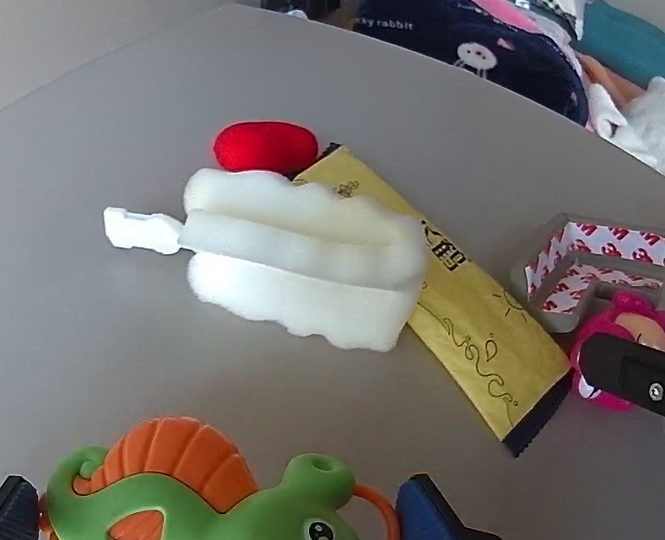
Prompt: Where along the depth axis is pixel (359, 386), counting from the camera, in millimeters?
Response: 172 millimeters

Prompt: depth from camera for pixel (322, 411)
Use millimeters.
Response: 163 millimeters

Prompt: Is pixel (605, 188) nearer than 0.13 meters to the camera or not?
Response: no

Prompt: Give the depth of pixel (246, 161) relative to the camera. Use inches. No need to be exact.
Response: 8 inches

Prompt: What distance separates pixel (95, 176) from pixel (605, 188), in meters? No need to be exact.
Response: 0.31 meters

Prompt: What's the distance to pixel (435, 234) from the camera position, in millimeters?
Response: 202 millimeters

